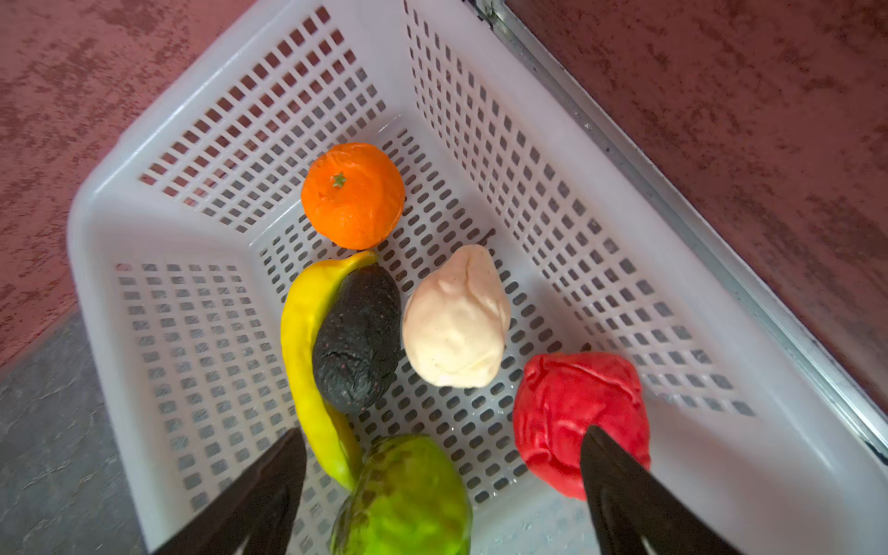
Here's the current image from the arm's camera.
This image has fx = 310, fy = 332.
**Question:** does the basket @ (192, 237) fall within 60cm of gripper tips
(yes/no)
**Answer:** yes

